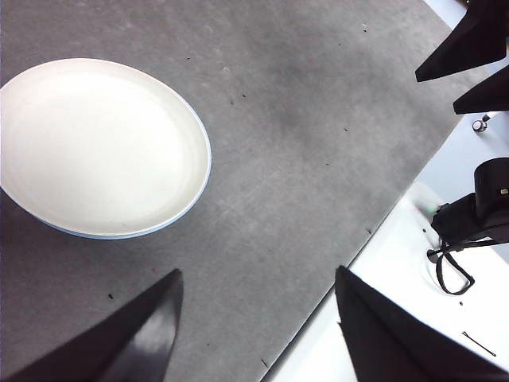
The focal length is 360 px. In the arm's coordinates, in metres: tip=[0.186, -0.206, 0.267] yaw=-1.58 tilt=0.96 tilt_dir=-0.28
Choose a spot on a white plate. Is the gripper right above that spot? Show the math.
White plate: at (106, 158)
Going straight down, the gripper lands at: (166, 362)
Gap right in the picture ~ -0.084 m
Gap up in the picture ~ 0.171 m
Picture right, in the arm's axes = (cos(yaw), sin(yaw)) = (cos(-1.58), sin(-1.58)) = (-0.009, -1.000)
Picture up, in the arm's axes = (-sin(yaw), cos(yaw)) = (1.000, -0.009)
Move = gap right * picture right + gap up * picture up = -0.084 * (-0.009, -1.000) + 0.171 * (1.000, -0.009) = (0.172, 0.082) m
New position = tip + move = (0.186, -0.206) + (0.172, 0.082) = (0.358, -0.124) m
Distance to move = sqrt(0.172**2 + 0.082**2) = 0.191 m
Lined up (within 0.02 m)? 0.191 >= 0.02, so no
